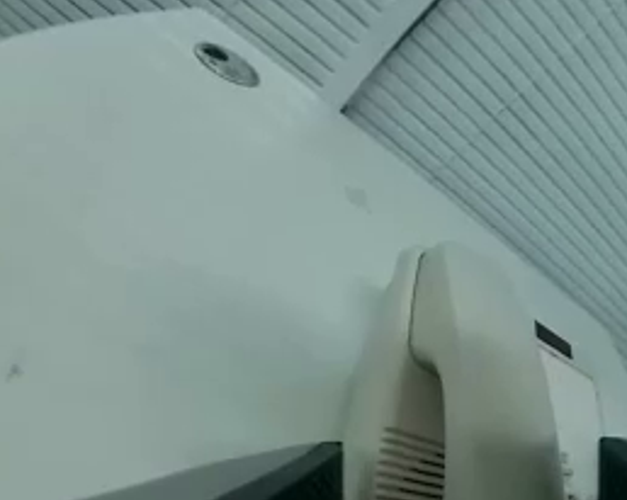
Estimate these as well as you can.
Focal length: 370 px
In camera coordinates, the point at (183,144) has a depth of 245 mm.
Measured from the camera, the point at (137,324) is 154 mm away.
Measured from the camera, the point at (540,195) is 452 mm away.
The depth of the point at (275,83) is 388 mm.
The depth of the point at (428,110) is 439 mm.
The vector from the point at (540,195) to the point at (183,144) has a length of 451 mm.
The point at (292,88) appears at a camera distance of 406 mm.
